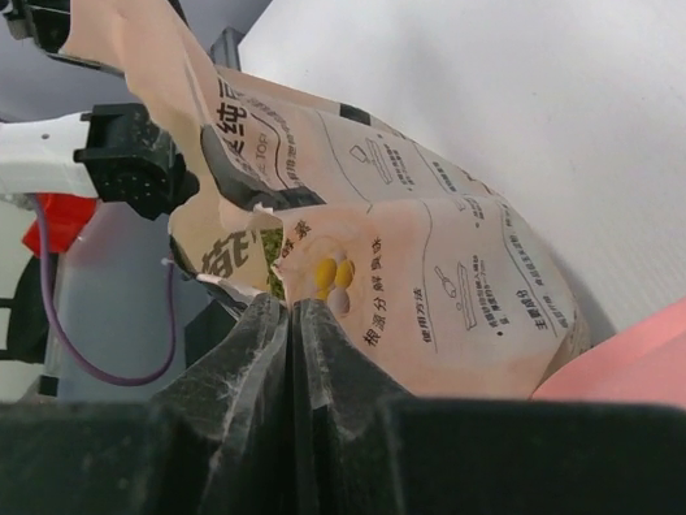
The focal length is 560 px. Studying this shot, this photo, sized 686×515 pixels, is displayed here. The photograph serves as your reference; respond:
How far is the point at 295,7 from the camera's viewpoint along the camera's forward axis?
1.997 feet

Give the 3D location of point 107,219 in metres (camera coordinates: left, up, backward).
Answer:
(0.394, 0.064, -0.905)

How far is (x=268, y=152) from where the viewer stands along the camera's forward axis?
206 mm

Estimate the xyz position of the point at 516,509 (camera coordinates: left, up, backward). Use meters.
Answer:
(-0.009, -0.014, -0.032)

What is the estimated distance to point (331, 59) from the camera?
0.516 meters

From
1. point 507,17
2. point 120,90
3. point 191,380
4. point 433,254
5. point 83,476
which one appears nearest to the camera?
point 83,476

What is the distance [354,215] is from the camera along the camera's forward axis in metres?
0.183

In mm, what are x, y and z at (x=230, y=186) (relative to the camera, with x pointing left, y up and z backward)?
(36, 23, -176)

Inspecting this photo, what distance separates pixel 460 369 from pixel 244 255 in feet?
0.269

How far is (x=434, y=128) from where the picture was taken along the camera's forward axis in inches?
15.27

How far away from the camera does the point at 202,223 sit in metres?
0.181

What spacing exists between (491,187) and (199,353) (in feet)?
1.063

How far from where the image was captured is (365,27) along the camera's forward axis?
0.488 meters

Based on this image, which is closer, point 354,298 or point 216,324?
point 354,298

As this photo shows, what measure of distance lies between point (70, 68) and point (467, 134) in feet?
1.948

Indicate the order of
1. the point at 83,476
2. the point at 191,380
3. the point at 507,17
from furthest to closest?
the point at 507,17 > the point at 191,380 > the point at 83,476

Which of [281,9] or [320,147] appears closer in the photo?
[320,147]

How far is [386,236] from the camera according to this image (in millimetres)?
190

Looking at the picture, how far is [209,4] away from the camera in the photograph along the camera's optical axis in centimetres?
69.5

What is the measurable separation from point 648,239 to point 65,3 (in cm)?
29.7

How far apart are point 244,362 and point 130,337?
24.97 inches

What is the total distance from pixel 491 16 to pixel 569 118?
11.1 cm

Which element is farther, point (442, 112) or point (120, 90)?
point (120, 90)
